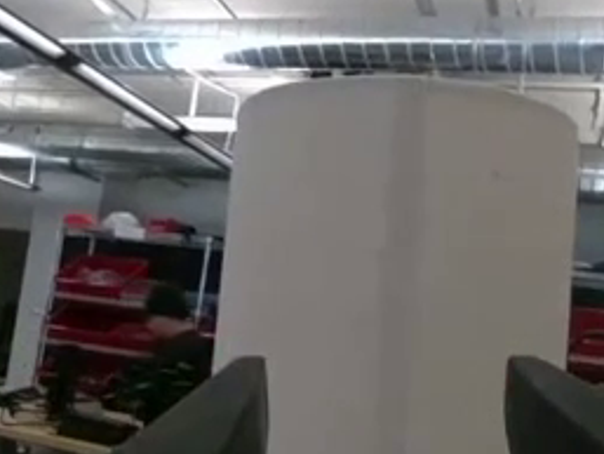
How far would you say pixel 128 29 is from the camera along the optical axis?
13.935 feet

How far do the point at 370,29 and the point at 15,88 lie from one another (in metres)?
2.568

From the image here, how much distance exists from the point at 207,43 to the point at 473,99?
13.022ft

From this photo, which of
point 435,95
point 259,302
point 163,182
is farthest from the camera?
point 163,182

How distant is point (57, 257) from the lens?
5.210 meters

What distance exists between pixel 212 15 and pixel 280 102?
4.088 metres

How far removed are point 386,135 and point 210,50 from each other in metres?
3.977

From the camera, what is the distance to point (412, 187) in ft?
0.921

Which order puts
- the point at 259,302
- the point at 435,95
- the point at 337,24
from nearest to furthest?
the point at 435,95 → the point at 259,302 → the point at 337,24

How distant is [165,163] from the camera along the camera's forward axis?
210.16 inches

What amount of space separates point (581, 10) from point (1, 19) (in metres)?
2.919

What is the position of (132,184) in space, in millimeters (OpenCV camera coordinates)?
(-1179, -291, 5388)

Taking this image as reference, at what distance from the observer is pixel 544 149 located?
0.295m

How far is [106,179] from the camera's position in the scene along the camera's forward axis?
540.1cm

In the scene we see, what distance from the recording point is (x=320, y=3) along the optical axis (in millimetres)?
3996

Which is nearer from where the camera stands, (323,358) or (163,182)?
(323,358)

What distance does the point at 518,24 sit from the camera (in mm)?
3739

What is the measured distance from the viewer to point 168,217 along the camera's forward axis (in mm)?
5301

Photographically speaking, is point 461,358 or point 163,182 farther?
point 163,182

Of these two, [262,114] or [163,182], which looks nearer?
[262,114]

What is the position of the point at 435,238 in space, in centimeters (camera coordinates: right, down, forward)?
(5.0, 0.5, 28.2)

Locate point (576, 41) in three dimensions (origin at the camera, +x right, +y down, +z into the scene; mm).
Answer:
(1319, -887, 3641)

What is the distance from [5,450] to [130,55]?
7.506ft
